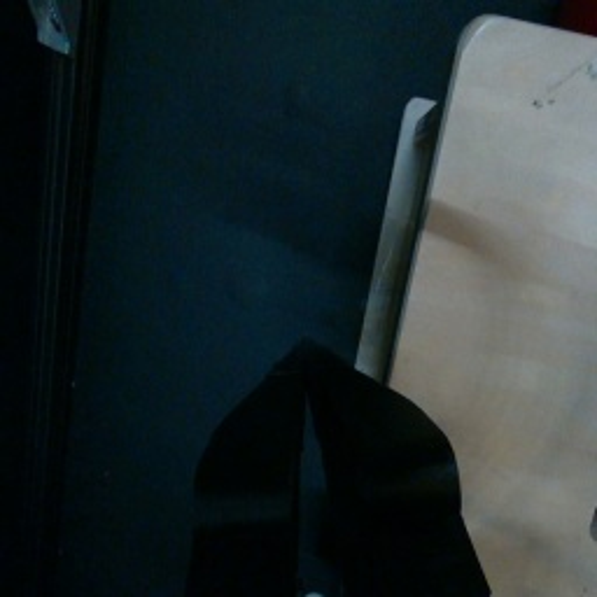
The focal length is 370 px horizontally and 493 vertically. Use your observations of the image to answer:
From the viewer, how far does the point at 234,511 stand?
0.228 ft

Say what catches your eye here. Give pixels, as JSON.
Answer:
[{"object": "pale wooden panel", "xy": [514, 281]}]

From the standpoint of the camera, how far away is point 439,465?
0.072 m
